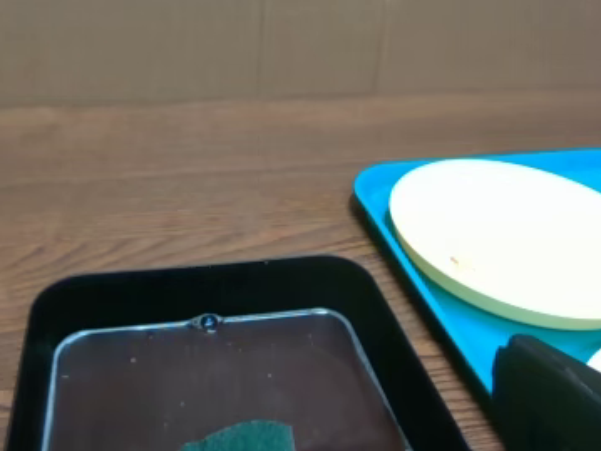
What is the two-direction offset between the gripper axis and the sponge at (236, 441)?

Right by 2 millimetres, then down by 137 millimetres.

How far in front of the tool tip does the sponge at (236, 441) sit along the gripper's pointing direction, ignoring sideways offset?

87 millimetres.

